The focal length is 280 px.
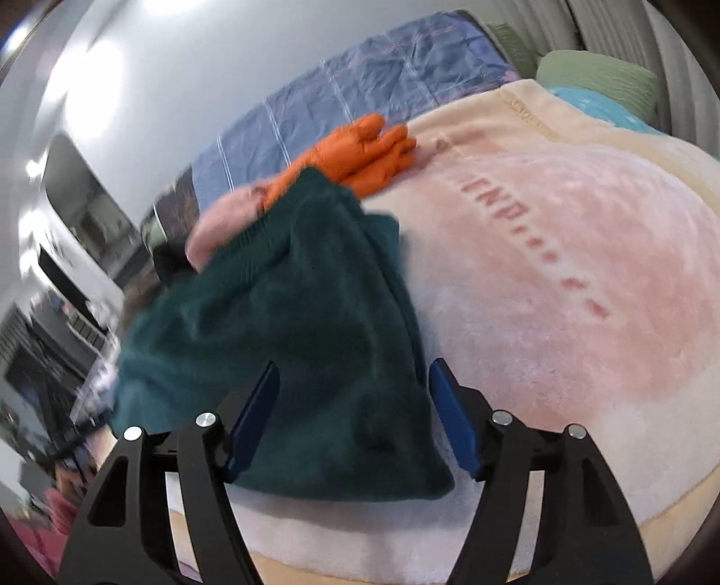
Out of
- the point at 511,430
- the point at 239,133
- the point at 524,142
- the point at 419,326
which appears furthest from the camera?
the point at 239,133

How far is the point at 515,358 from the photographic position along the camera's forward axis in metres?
0.13

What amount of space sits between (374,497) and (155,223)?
1.90 metres

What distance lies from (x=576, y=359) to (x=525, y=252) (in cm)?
8.4

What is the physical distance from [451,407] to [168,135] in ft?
6.08

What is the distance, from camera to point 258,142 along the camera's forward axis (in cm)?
104.8

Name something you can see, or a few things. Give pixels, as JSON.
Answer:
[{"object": "green pillow", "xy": [594, 72]}]

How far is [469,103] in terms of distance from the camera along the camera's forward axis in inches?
19.68

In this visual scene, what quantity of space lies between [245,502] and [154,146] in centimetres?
190.4

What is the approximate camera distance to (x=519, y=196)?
7.67 inches

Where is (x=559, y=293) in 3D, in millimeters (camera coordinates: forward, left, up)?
(128, -118, 0)

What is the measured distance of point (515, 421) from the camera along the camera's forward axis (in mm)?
66

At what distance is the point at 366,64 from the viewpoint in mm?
819

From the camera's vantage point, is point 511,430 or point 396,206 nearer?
point 511,430

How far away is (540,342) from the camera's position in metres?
0.12

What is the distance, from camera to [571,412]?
9.2cm

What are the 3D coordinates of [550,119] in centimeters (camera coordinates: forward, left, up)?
(38.3, -40.8, 36.7)

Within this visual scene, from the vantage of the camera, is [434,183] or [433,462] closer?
[433,462]
